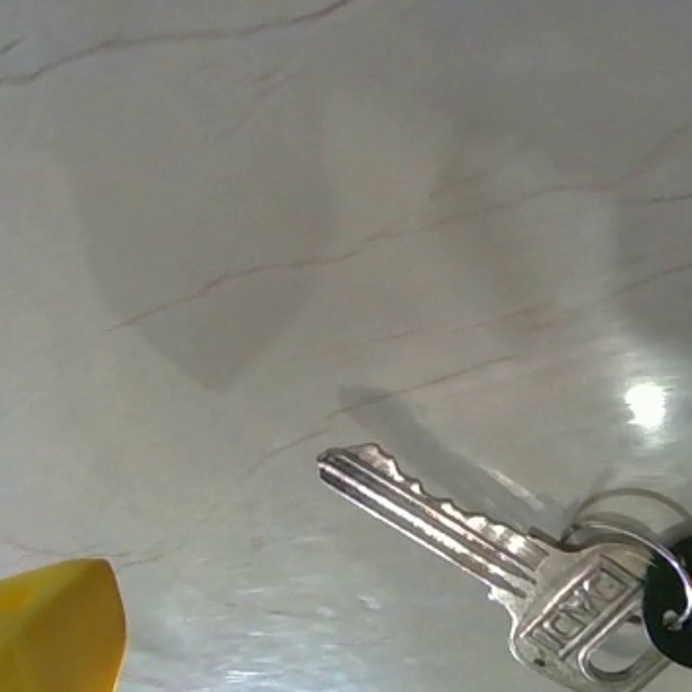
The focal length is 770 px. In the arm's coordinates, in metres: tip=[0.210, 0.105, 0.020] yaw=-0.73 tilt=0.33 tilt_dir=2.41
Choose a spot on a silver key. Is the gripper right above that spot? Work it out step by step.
Silver key: pixel (567, 598)
Going straight down, the gripper lands at: (466, 521)
Gap right in the image ≈ 0.015 m
Gap up in the image ≈ -0.011 m
Image right, in the arm's axes = (cos(yaw), sin(yaw)) = (cos(-0.73), sin(-0.73)) = (0.745, -0.667)
Image up, in the arm's axes = (-sin(yaw), cos(yaw)) = (0.667, 0.745)
Move = gap right · image right + gap up · image up = 0.015 · (0.745, -0.667) + (-0.011) · (0.667, 0.745) = (0.004, -0.018) m
Target = tip + move = (0.210, 0.105) + (0.004, -0.018) = (0.214, 0.087) m
Distance to move = √(0.004² + (-0.018)²) = 0.018 m
Lined up (within 0.02 m)? 0.018 < 0.02, so yes
